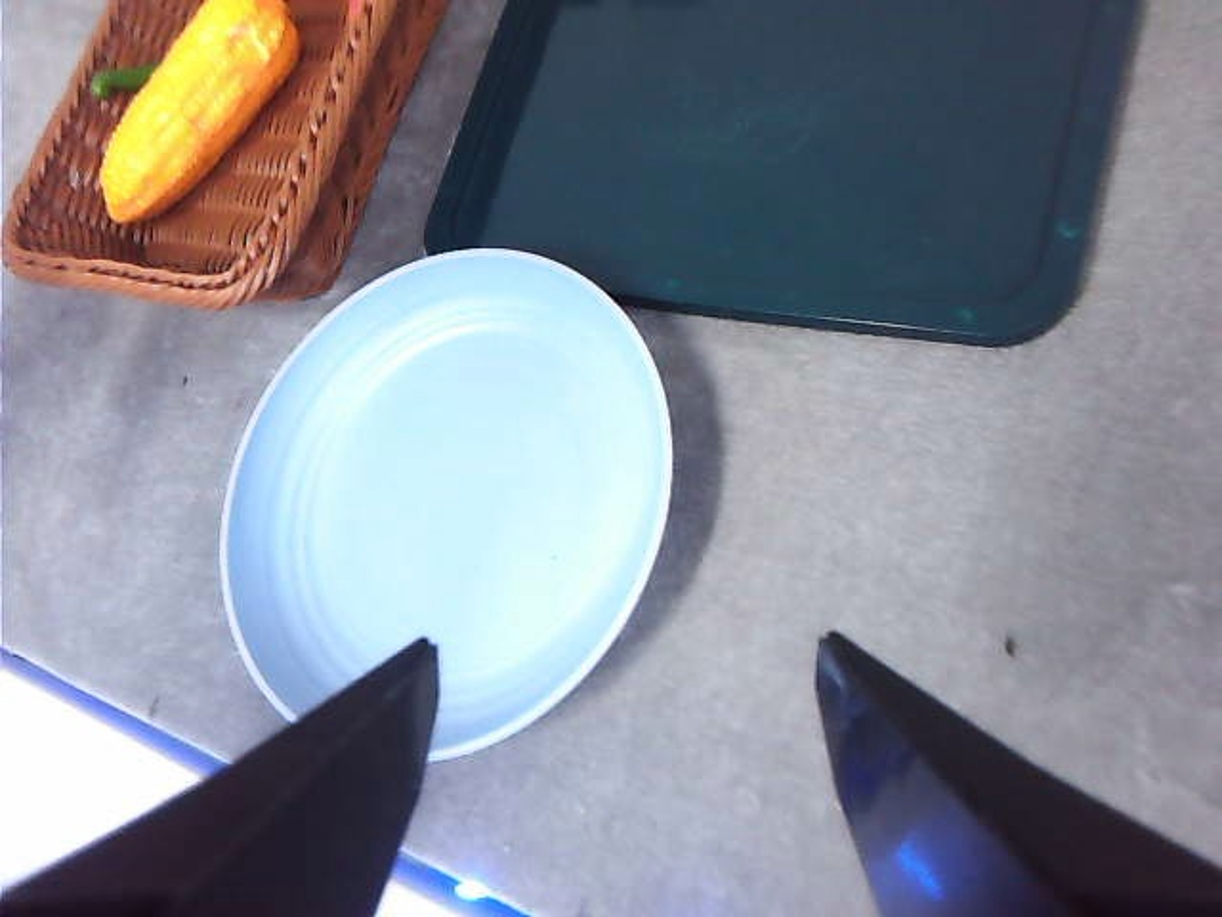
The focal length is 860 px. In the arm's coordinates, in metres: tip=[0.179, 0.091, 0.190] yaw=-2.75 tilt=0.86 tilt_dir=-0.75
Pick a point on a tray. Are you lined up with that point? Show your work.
Tray: at (802, 161)
Where the gripper would land if lowered straight down: (861, 743)
Error right in the picture ≈ 0.000 m
Error up in the picture ≈ 0.211 m
Picture right, in the arm's axes = (cos(yaw), sin(yaw)) = (cos(-2.75), sin(-2.75)) = (-0.924, -0.382)
Picture up, in the arm's axes = (-sin(yaw), cos(yaw)) = (0.382, -0.924)
Move = error right × picture right + error up × picture up = 0.000 × (-0.924, -0.382) + 0.211 × (0.382, -0.924) = (0.081, -0.195) m
Goal = tip + move = (0.179, 0.091) + (0.081, -0.195) = (0.260, -0.104) m
Distance to move = √(0.081² + (-0.195)²) = 0.211 m
Lined up (within 0.02 m)? 0.211 ≥ 0.02, so no
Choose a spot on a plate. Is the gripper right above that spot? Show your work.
Plate: at (449, 488)
Where the gripper would land if lowered straight down: (861, 743)
Error right in the picture ≈ -0.153 m
Error up in the picture ≈ 0.101 m
Picture right, in the arm's axes = (cos(yaw), sin(yaw)) = (cos(-2.75), sin(-2.75)) = (-0.924, -0.382)
Picture up, in the arm's axes = (-sin(yaw), cos(yaw)) = (0.382, -0.924)
Move = error right × picture right + error up × picture up = -0.153 × (-0.924, -0.382) + 0.101 × (0.382, -0.924) = (0.180, -0.035) m
Goal = tip + move = (0.179, 0.091) + (0.180, -0.035) = (0.359, 0.056) m
Distance to move = √(0.180² + (-0.035)²) = 0.183 m
Lined up (within 0.02 m)? 0.183 ≥ 0.02, so no
